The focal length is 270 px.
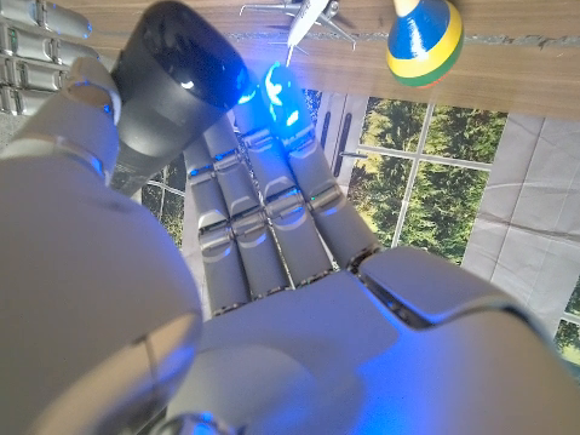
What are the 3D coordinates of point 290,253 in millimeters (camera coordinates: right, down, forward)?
(-1, 13, 109)

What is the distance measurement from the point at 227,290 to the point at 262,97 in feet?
0.26

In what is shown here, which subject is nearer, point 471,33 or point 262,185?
point 262,185

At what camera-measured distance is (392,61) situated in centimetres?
24.2

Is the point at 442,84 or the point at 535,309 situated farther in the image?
the point at 535,309

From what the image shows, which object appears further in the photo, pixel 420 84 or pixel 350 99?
pixel 350 99

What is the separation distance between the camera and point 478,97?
1.453 feet

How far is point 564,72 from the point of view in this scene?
31.3 centimetres

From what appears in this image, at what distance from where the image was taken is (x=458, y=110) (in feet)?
1.68

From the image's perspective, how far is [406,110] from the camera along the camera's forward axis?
0.54m

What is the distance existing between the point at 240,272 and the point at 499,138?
547mm

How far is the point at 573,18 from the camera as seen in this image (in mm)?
227

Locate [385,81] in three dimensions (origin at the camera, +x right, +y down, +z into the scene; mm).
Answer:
(149, -198, 453)

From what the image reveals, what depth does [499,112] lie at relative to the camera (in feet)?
1.61

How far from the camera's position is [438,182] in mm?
532

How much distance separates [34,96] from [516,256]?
2.159 feet

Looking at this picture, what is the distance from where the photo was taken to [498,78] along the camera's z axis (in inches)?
14.09

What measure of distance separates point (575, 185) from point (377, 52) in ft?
1.23

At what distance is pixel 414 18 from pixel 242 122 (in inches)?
6.53

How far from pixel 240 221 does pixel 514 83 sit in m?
0.41

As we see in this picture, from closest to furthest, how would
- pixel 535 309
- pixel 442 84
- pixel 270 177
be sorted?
pixel 270 177, pixel 442 84, pixel 535 309

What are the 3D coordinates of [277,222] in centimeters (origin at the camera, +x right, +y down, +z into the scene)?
(-0.6, 0.2, 11.4)

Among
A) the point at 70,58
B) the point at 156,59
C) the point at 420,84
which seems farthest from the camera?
the point at 420,84
